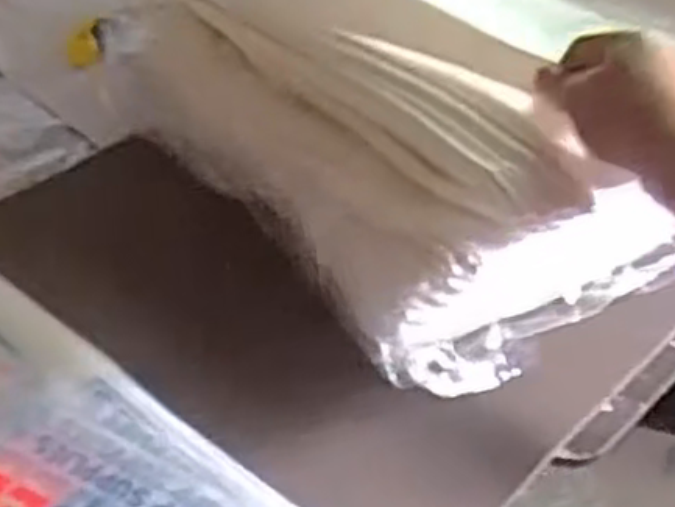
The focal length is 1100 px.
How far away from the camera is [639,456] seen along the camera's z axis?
145.3cm

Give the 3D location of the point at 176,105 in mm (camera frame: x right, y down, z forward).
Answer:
(-110, -101, 748)

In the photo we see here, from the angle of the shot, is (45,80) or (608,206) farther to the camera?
(45,80)

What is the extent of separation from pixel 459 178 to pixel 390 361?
112 mm

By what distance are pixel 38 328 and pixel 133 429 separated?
9.2cm

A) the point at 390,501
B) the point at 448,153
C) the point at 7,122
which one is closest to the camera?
the point at 448,153

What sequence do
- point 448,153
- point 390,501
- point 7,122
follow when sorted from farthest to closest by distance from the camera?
point 7,122
point 390,501
point 448,153

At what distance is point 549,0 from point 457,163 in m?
0.229

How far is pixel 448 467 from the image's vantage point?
0.704m

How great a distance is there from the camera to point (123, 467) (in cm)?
53.5

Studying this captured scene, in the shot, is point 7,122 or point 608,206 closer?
point 608,206

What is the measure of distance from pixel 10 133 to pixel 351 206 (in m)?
0.307

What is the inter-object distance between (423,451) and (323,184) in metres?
0.182

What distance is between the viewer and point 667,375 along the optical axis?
67.2cm

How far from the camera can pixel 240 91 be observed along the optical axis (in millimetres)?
712

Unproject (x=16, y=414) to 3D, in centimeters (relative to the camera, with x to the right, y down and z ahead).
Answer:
(-16.3, 8.2, 55.5)

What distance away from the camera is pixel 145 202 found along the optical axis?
709 millimetres

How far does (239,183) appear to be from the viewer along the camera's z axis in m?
0.703

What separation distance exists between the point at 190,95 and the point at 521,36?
0.732 feet

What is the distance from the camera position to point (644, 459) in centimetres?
145.0

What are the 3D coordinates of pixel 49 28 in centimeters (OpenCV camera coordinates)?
(-23.3, -18.1, 88.0)

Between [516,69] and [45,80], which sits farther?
[45,80]

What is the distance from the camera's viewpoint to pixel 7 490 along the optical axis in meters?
0.521
